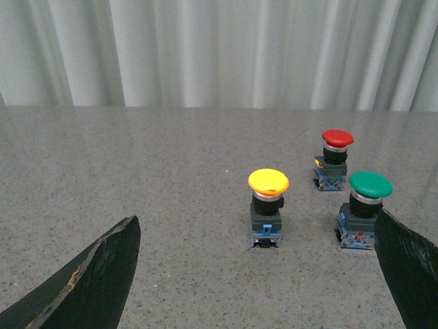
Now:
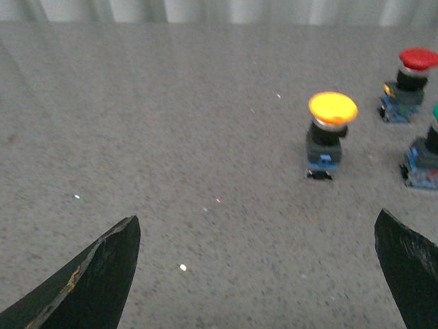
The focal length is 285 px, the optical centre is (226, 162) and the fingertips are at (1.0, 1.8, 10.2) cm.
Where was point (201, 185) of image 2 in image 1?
[152, 261]
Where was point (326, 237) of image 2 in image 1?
[273, 304]
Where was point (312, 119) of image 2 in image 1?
[252, 192]
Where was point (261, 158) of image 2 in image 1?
[211, 231]
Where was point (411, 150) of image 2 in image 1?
[340, 215]
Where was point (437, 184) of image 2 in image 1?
[366, 244]
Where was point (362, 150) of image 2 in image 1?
[302, 217]
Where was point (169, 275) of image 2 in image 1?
out of view
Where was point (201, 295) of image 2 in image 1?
out of view
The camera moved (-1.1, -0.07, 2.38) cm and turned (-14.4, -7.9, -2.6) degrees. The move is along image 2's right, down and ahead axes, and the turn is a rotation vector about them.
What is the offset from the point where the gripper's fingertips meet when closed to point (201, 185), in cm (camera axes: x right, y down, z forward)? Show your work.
Same point in image 1: (152, 261)
Lens distortion: small
Corrected for the turn = (152, 261) rotated by (14.4, 7.9, 2.6) degrees = (193, 182)
Parallax in x = 193 - 201 = -8 px, too small to triangulate
Estimated depth ≈ 27.3 cm
Right of the camera = (x - centre x) × depth / focal length = (201 - 226) × 27.3 / 285 = -2.4 cm
Down from the camera = (y - centre y) × depth / focal length = (185 - 162) × 27.3 / 285 = 2.2 cm
Offset = (right, down, depth) - fingertips = (-2.4, 2.2, 27.3) - (1.0, 1.8, 10.2) = (-3.4, 0.4, 17.1) cm
Between the fingers? no
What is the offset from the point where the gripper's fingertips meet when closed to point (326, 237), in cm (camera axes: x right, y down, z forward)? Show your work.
Same point in image 1: (273, 304)
Lens distortion: small
Corrected for the turn = (273, 304) rotated by (14.4, 7.9, 2.6) degrees = (304, 228)
Parallax in x = 304 - 326 = -22 px
Pixels from centre = 304 - 226 = 78 px
Depth = (focal length × move right - pixels from centre × move ahead) / parallax = (285 × (-1.1) - 78 × 2.38) / (-22) = (-313.5 - 185.64) / (-22) = -499.14 / (-22) = 22.7 cm
Right of the camera = (x - centre x) × depth / focal length = (326 - 226) × 22.7 / 285 = 8.0 cm
Down from the camera = (y - centre y) × depth / focal length = (237 - 162) × 22.7 / 285 = 6.0 cm
Offset = (right, down, depth) - fingertips = (8.0, 6.0, 22.7) - (1.0, 1.8, 10.2) = (7.0, 4.2, 12.5) cm
Between the fingers? no
